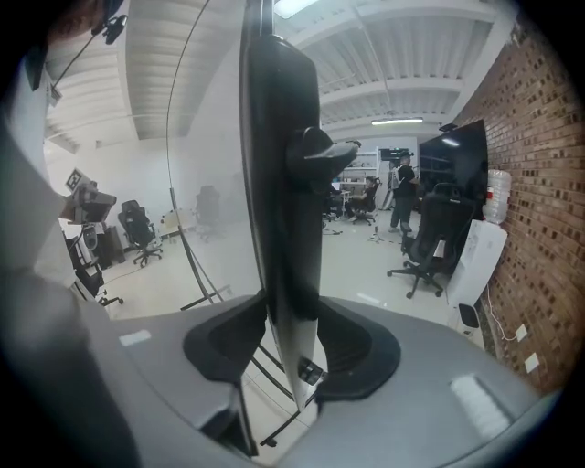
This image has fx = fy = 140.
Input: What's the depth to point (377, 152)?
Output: 302 cm
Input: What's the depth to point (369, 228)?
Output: 286 cm
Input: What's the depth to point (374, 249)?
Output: 200 cm
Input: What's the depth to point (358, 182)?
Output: 365 cm
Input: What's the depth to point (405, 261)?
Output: 152 cm
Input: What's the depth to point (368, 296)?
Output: 117 cm
